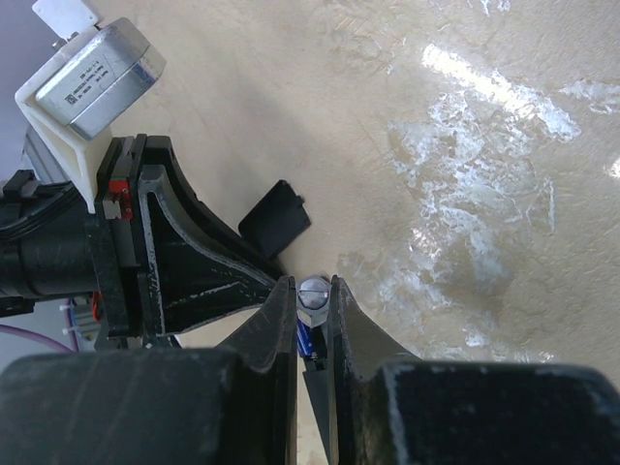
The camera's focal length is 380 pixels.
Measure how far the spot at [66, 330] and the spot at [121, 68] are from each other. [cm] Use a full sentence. Between the spot at [66, 330] and the spot at [121, 68], the distance is 46.6cm.
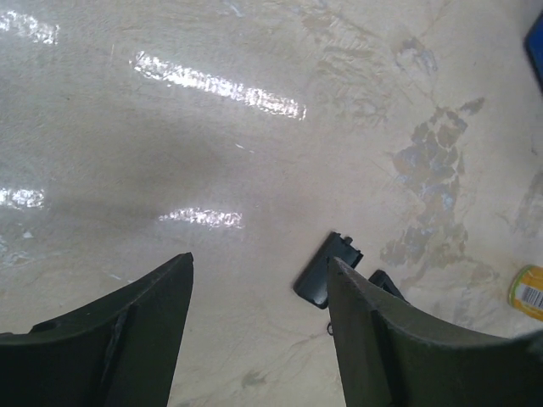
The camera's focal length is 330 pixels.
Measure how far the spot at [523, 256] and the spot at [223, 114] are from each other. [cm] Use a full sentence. Between the spot at [523, 256] and the spot at [223, 114], the distance is 43.7cm.
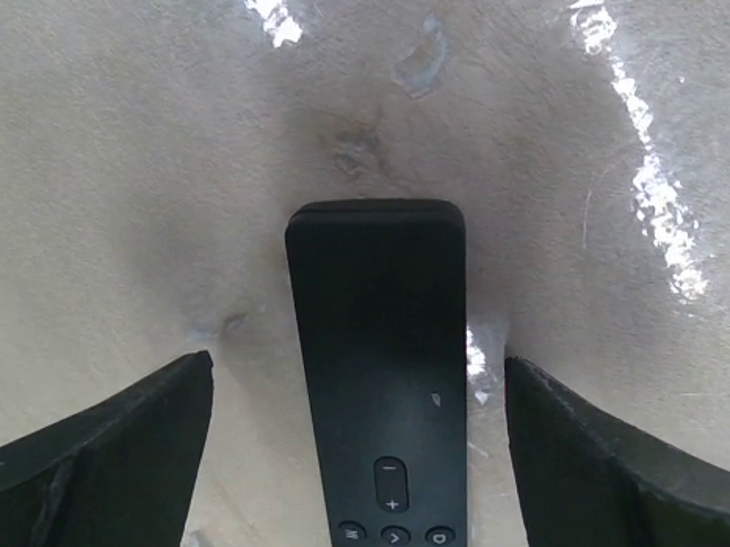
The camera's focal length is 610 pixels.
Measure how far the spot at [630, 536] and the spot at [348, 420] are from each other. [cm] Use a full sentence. Between the spot at [630, 536] and the spot at [348, 420], the distance is 8.4cm.
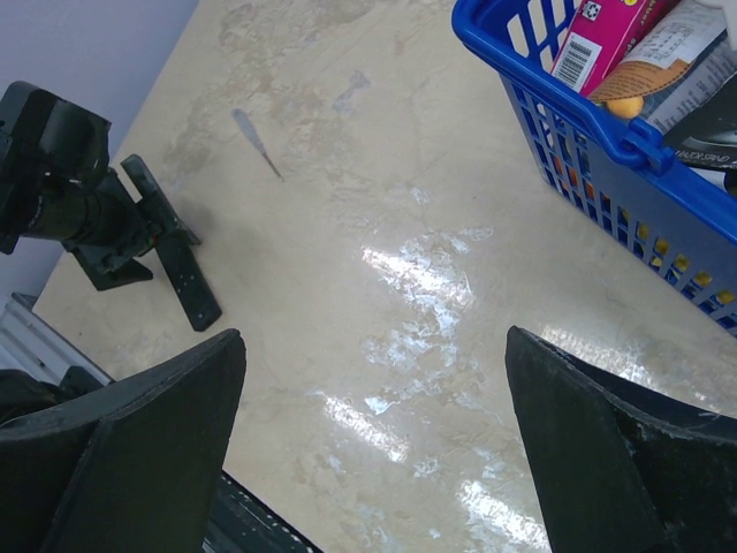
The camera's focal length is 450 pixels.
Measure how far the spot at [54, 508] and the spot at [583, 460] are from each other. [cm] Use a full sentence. Between the spot at [54, 508] and the spot at [583, 460], the distance is 9.2cm.
